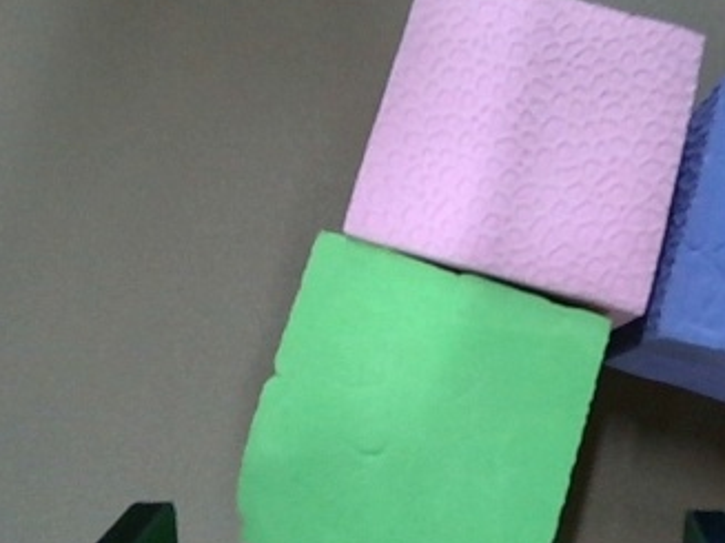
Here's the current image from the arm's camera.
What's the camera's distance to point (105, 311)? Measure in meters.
It's about 0.230 m away.
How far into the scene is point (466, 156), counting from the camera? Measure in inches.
Around 6.5 in.
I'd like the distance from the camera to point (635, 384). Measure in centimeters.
It's about 21.3 cm away.
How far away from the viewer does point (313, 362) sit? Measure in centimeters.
It's about 16.3 cm away.
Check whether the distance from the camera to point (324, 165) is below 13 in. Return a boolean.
true
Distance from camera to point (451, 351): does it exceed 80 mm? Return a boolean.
true
